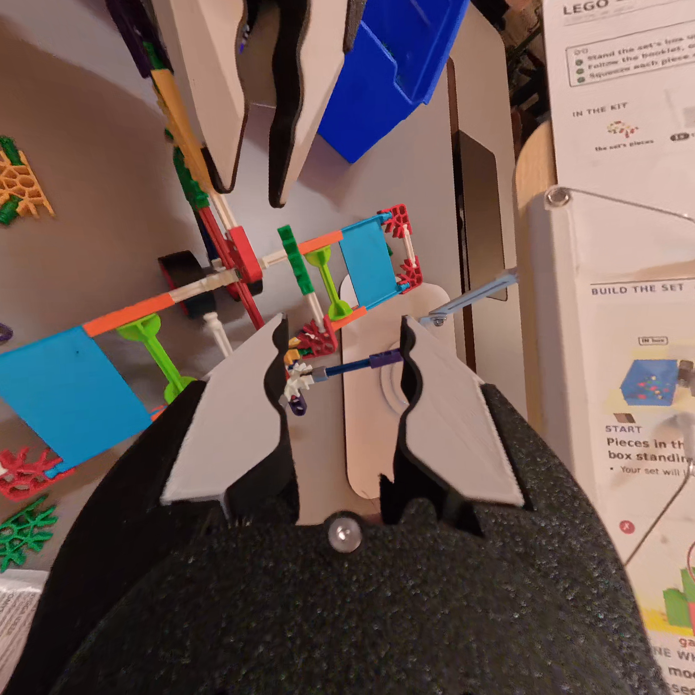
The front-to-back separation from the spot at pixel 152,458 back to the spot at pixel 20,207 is four inches.
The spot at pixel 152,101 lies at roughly nine inches from the camera.
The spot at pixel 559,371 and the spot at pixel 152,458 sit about seven inches from each other.
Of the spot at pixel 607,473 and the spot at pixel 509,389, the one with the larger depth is the spot at pixel 509,389.
